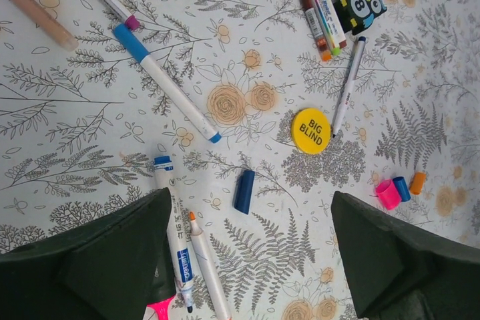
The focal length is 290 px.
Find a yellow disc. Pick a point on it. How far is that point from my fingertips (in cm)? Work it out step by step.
Where the fingertips would meet: pixel (250, 199), depth ≈ 14.9 cm
Yellow disc: pixel (311, 126), depth ≈ 31.3 cm
Ahead = object depth − fingertip depth = 31.3 − 14.9 = 16.4 cm
Right of the fingertips ≈ 6.3 cm
Down from the fingertips ≈ -5.9 cm
Straight-line distance = √(ahead² + right² + down²) = √(16.4² + 6.3² + (-5.9)²) = 18.5 cm
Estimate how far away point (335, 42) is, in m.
0.324
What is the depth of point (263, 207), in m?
0.292
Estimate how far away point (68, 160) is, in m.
0.219
